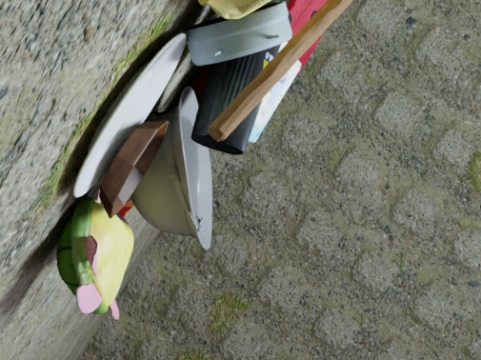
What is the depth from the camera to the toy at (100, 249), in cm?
107.7
